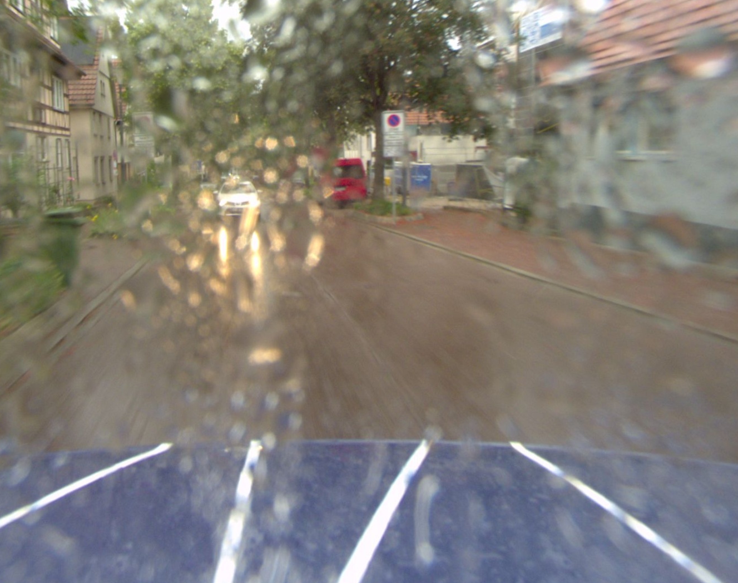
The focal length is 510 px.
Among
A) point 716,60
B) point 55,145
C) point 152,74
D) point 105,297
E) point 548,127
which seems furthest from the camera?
point 548,127

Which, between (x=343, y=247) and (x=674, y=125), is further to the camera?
(x=343, y=247)

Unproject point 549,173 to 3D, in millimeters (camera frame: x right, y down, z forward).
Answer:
(4105, -2870, 12927)

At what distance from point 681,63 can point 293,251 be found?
743 centimetres

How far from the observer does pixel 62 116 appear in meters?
17.6

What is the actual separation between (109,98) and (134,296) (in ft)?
82.3

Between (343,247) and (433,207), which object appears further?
(433,207)

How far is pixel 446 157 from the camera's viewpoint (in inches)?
1491

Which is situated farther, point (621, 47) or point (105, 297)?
point (621, 47)

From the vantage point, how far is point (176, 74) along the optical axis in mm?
21799

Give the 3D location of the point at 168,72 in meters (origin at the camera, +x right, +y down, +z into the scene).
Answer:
(-9.73, -10.50, 21.94)

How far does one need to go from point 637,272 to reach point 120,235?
36.0 ft

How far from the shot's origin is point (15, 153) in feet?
41.1

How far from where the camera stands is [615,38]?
409 inches

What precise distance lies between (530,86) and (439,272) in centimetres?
2250

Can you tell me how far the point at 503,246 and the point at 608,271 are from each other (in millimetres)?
3092

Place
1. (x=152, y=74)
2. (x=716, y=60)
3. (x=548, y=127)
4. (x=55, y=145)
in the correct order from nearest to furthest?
1. (x=716, y=60)
2. (x=55, y=145)
3. (x=152, y=74)
4. (x=548, y=127)

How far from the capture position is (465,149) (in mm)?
38172

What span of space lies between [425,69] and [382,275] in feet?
27.7

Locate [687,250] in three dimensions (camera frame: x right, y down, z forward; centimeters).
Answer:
(455, -73, 878)

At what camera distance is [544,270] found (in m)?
9.35

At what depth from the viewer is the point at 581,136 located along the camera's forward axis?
1084 centimetres

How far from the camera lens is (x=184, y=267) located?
9.29m
